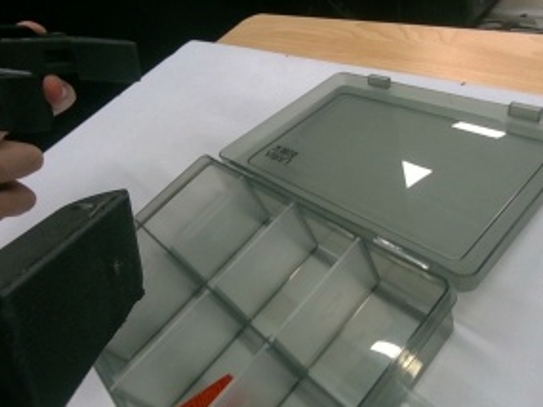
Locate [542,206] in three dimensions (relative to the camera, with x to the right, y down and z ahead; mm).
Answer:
(146, 1, 209)

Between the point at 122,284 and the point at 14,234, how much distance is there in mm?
399

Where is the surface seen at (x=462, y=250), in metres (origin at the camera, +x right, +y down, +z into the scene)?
(0.099, 0.024, 0.206)

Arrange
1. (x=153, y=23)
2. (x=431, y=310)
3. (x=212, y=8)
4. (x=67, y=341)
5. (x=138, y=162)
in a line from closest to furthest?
(x=67, y=341)
(x=431, y=310)
(x=138, y=162)
(x=153, y=23)
(x=212, y=8)

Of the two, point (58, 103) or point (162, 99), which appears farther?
point (162, 99)

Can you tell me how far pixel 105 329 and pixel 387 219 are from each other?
19.7 cm

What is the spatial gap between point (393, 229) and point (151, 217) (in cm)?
15.7

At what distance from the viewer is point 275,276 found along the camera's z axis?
0.782 ft

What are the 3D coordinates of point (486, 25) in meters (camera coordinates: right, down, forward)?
(0.792, -0.656, 1.453)

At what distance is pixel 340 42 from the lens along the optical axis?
457 millimetres

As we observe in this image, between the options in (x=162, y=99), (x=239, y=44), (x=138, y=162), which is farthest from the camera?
(x=239, y=44)

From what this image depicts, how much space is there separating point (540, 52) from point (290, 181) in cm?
23.7

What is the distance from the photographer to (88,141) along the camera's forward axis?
1.617 feet

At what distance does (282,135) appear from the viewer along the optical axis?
1.039ft

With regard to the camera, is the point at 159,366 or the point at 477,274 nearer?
the point at 477,274

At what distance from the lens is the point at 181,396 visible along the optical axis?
8.83 inches

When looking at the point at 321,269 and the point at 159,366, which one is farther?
the point at 321,269

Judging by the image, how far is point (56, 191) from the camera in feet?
1.450

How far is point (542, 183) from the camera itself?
0.215 meters

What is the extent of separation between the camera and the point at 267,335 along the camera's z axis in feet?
0.748

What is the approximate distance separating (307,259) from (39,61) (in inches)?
7.78

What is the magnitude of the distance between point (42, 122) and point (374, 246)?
0.152m

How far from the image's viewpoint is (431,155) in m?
0.264
